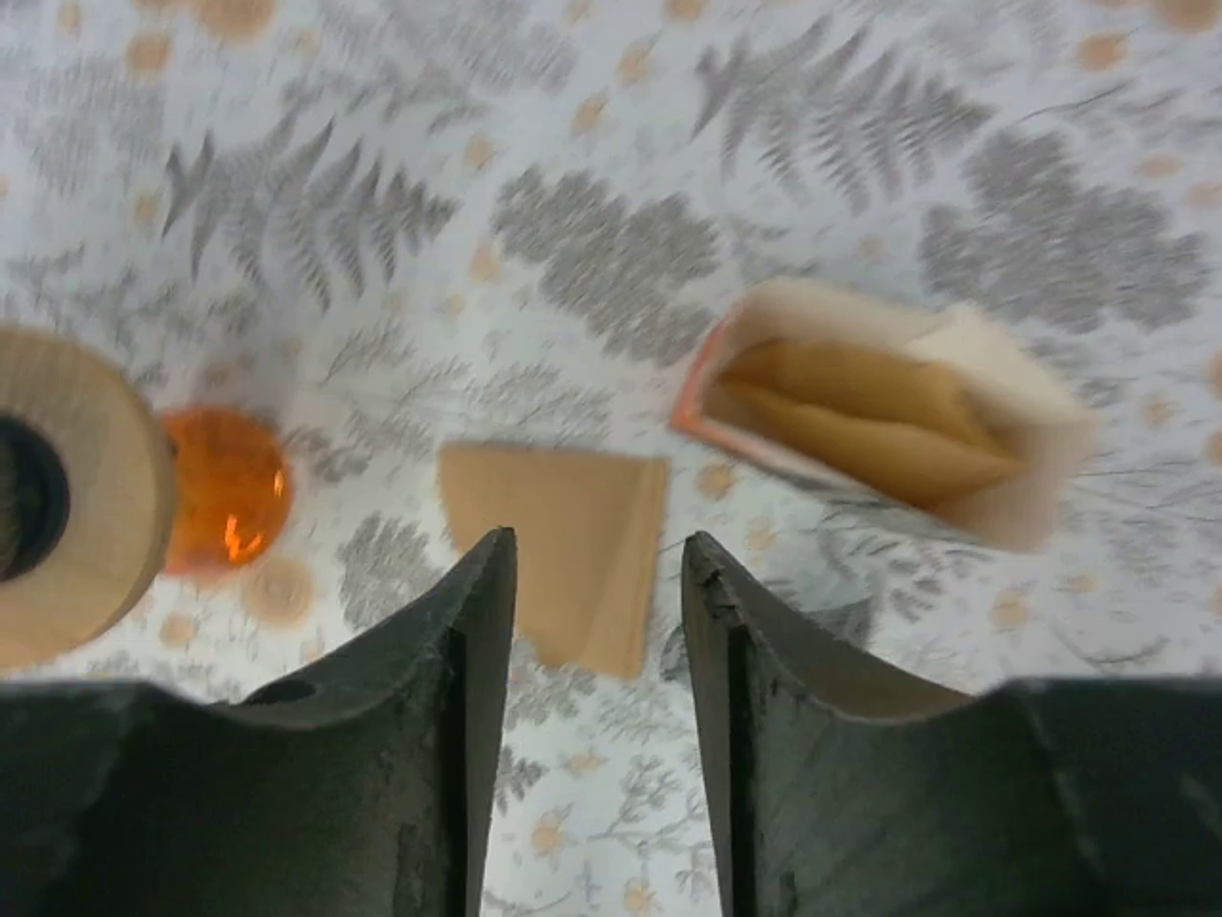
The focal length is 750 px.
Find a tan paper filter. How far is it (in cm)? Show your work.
Pixel: (583, 511)
Opposite edges: (535, 647), (555, 451)
Apparent size = √((555 - 535)² + (647 - 451)²) = 197 px
Real size ≈ 10.3 cm
Distance from the camera = focal length · real size / apparent size = 750 · 10.3 / 197 = 39.2 cm
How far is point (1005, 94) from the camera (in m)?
0.392
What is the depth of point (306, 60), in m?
0.393
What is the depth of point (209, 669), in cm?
39.5
